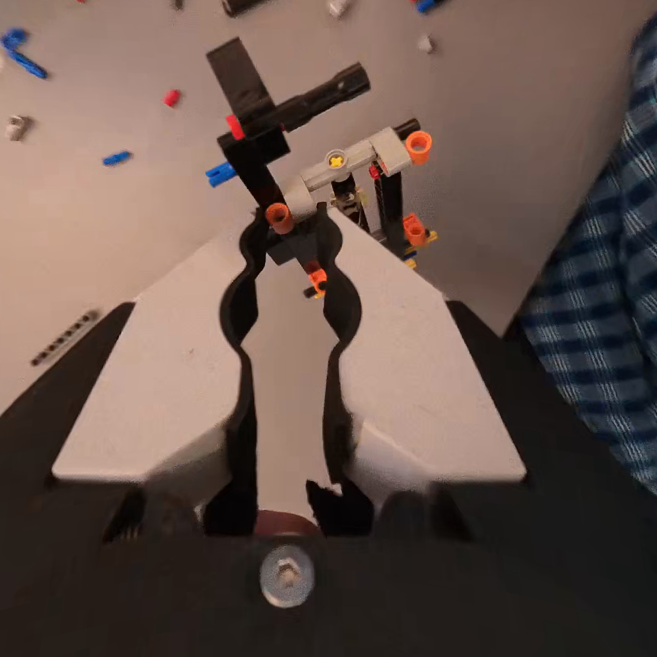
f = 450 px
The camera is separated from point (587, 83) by 26cm.
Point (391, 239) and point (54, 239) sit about 23cm from each other.
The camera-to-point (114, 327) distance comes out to 9cm.
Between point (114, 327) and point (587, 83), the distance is 30cm.
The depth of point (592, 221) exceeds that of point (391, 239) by 12cm.
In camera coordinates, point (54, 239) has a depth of 28cm.
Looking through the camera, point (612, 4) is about 24cm away.
